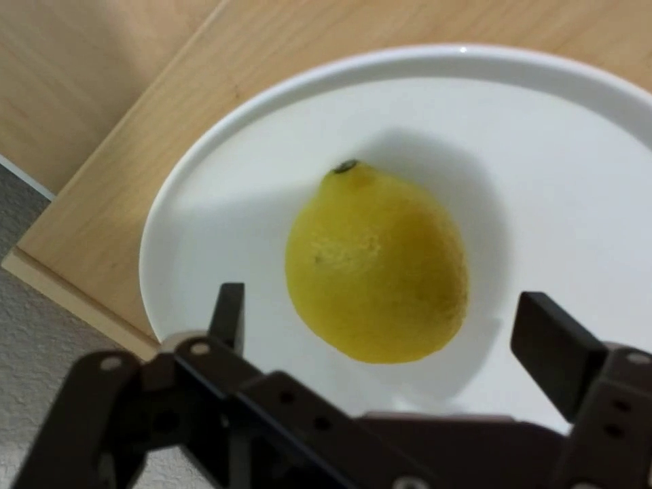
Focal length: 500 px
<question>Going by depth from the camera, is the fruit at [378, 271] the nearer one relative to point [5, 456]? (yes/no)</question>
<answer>yes</answer>
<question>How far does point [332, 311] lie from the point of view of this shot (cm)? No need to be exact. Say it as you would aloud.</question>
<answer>eighteen centimetres</answer>
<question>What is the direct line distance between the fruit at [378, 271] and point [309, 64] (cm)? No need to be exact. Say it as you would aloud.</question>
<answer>eight centimetres</answer>
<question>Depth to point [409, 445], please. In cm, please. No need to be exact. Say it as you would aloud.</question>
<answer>nine centimetres</answer>
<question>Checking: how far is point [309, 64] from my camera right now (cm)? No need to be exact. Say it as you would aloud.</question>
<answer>eighteen centimetres</answer>
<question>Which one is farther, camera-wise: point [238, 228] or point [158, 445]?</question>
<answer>point [238, 228]</answer>
